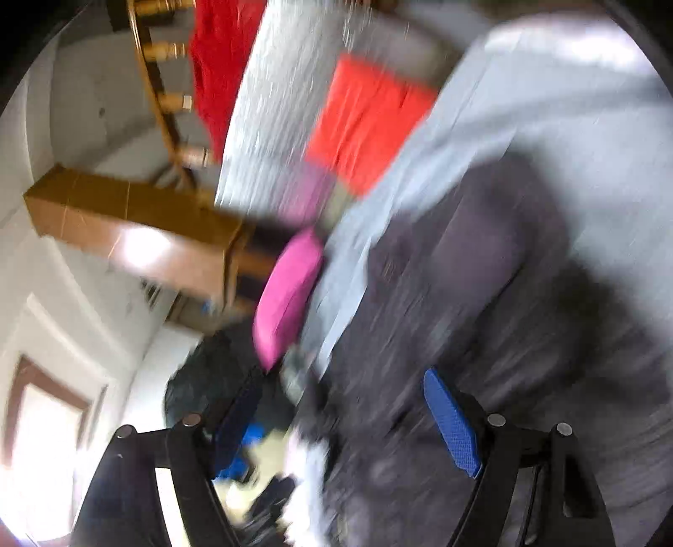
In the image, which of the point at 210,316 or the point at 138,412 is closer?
the point at 138,412

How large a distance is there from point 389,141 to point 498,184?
524 mm

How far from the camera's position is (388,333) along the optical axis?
0.356m

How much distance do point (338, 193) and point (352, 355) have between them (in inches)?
29.86

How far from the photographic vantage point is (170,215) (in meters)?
1.022

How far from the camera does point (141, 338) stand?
321.9cm

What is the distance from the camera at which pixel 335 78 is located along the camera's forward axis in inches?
23.71

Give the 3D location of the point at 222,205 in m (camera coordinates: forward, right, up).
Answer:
(1.017, -0.530, 0.406)

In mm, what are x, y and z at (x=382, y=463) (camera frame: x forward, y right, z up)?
(254, 48, -195)

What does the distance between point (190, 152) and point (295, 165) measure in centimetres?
51.8

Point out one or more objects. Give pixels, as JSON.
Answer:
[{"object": "shirt", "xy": [483, 316]}]

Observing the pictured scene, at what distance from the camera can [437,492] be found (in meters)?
0.162

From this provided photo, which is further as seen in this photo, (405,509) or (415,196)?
(415,196)

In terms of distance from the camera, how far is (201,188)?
3.469 feet

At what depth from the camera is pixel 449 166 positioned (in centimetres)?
32.2

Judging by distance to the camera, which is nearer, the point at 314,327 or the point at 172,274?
the point at 314,327

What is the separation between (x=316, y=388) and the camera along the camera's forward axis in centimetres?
50.0

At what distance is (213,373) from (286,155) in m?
0.852
